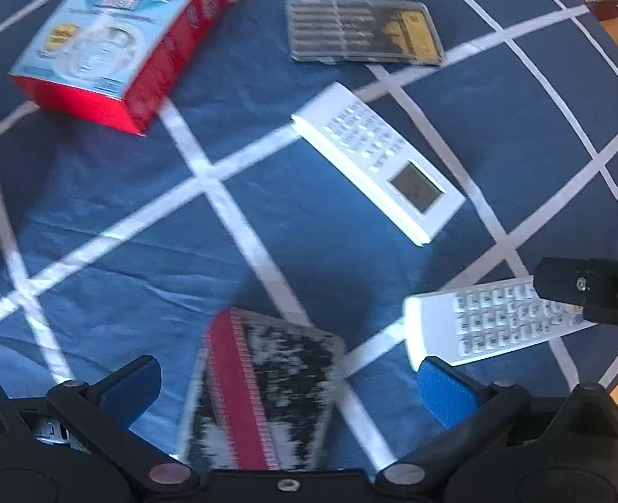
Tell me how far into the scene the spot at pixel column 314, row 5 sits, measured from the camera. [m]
Somewhere near 0.284 metres.
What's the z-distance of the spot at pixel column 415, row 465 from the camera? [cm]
6.2 centimetres.
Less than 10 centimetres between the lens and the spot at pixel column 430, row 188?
No.
